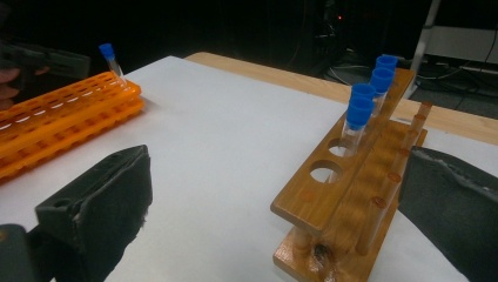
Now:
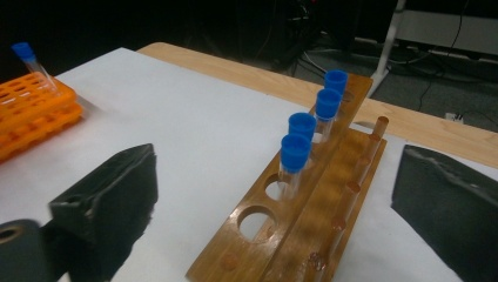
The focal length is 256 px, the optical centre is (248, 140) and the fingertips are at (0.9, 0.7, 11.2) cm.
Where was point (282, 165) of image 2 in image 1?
[347, 123]
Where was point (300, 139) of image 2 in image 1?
[363, 100]
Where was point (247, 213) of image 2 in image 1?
[314, 166]
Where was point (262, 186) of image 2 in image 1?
[326, 146]
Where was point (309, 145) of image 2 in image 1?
[371, 104]
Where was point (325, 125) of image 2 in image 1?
[378, 99]
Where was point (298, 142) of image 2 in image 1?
[362, 103]
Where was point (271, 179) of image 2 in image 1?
[332, 143]
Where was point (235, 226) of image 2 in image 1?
[307, 171]
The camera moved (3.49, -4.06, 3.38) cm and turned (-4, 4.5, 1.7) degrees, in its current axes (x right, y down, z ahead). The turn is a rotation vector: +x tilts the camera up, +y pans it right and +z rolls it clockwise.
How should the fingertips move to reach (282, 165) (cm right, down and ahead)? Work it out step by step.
Match in image 1: (347, 123)
Lens distortion: small
Without the rotation = (347, 123) rotated by (4, -4.5, -1.7) degrees = (324, 103)
Disparity in y = 103 − 165 = -62 px
Pixels from centre = 103 − 140 = -37 px
Depth = (focal length × move down − pixels from centre × move ahead) / disparity = (256 × (-4.06) − (-37) × 3.38) / (-62) = (-1039.36 − (-125.06)) / (-62) = -914.3 / (-62) = 14.7 cm
Right of the camera = (x − centre x) × depth / focal length = (282 − 248) × 14.7 / 256 = 2.0 cm
Down from the camera = (y − centre y) × depth / focal length = (165 − 140) × 14.7 / 256 = 1.4 cm
From the fingertips = (right, down, depth) − fingertips = (2.0, 1.4, 14.7) − (0.9, 0.7, 11.2) = (1.1, 0.7, 3.5) cm
Between the fingers? no
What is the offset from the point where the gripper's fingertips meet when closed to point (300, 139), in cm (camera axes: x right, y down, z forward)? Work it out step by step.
Match in image 1: (363, 100)
Lens distortion: small
Without the rotation = (363, 100) rotated by (4, -4.5, -1.7) degrees = (340, 80)
Disparity in y = 80 − 139 = -59 px
Pixels from centre = 80 − 140 = -60 px
Depth = (focal length × move down − pixels from centre × move ahead) / disparity = (256 × (-4.06) − (-60) × 3.38) / (-59) = (-1039.36 − (-202.8)) / (-59) = -836.56 / (-59) = 14.2 cm
Right of the camera = (x − centre x) × depth / focal length = (300 − 248) × 14.2 / 256 = 2.9 cm
Down from the camera = (y − centre y) × depth / focal length = (139 − 140) × 14.2 / 256 = -0.1 cm
From the fingertips = (right, down, depth) − fingertips = (2.9, -0.1, 14.2) − (0.9, 0.7, 11.2) = (2.0, -0.8, 3.0) cm
Between the fingers? no
